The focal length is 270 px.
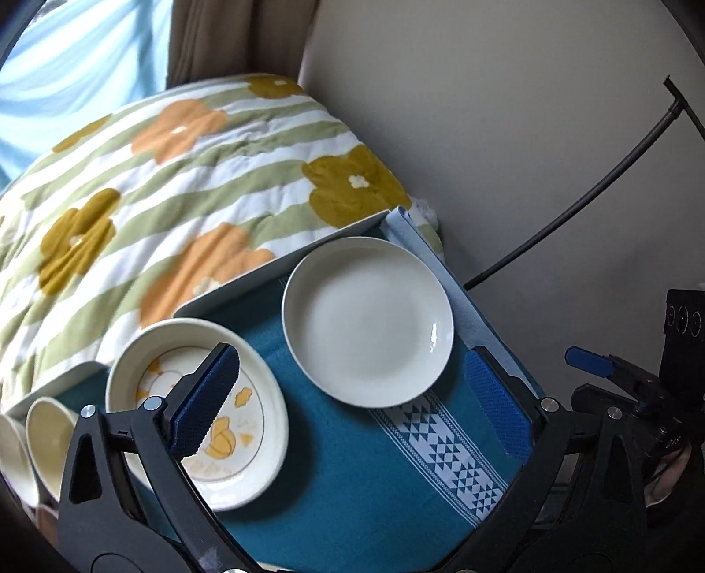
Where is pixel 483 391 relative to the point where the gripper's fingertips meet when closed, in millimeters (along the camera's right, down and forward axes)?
(52, 14, -39)

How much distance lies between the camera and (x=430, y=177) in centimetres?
75.0

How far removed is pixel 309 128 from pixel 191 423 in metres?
0.79

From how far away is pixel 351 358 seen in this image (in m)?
0.27

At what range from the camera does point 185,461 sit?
0.542 ft

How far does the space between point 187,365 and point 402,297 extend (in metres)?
0.24

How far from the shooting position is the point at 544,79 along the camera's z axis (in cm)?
35.9

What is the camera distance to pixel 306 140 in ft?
2.23

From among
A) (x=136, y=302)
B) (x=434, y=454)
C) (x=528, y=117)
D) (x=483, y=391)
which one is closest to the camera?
(x=483, y=391)

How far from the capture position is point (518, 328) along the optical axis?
2.317 ft

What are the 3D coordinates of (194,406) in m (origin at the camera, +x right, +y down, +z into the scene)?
(-0.053, 0.045, 0.070)

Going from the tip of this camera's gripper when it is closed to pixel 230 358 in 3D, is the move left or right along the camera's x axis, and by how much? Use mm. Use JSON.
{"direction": "left", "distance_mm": 51}

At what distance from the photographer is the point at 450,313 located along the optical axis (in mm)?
287

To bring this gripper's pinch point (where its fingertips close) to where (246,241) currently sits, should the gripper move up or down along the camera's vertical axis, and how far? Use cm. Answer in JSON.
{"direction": "up", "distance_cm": 9.1}

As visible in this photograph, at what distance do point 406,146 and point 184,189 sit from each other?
628 millimetres

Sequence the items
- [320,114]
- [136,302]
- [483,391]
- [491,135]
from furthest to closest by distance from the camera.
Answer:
[320,114] > [491,135] > [136,302] > [483,391]

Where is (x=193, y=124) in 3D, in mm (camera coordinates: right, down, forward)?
(-453, -414, 588)

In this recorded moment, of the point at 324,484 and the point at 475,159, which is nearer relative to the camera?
the point at 324,484

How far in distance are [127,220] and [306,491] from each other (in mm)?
580

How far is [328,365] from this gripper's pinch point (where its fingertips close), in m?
0.14

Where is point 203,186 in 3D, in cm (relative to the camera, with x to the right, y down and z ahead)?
(-33.5, -18.7, 52.1)

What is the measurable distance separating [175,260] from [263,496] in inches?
16.63

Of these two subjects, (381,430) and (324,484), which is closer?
(324,484)

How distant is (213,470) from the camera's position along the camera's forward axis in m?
0.17

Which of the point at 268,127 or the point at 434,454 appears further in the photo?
the point at 268,127

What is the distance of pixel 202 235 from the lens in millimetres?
475

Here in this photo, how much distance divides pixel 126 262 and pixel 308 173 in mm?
455
